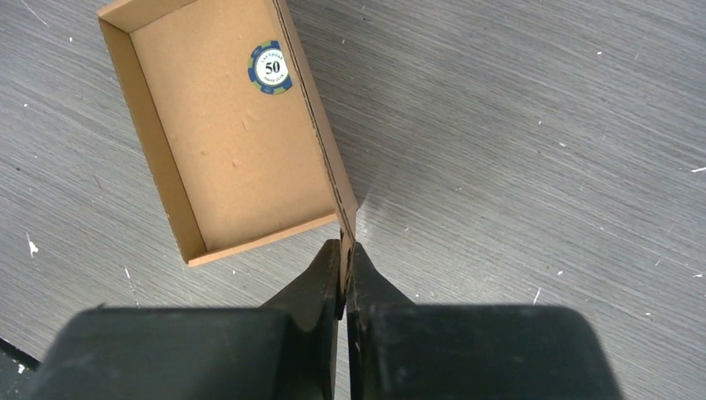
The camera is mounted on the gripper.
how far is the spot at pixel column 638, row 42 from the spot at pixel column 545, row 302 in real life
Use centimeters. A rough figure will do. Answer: 19 centimeters
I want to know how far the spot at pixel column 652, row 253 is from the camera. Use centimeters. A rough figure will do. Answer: 25 centimeters
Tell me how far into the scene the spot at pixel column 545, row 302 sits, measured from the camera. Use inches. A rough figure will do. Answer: 10 inches
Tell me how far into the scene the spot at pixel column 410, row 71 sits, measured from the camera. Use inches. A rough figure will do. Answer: 10 inches
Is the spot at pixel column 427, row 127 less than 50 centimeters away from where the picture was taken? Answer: yes
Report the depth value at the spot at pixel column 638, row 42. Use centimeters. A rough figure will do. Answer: 24 centimeters
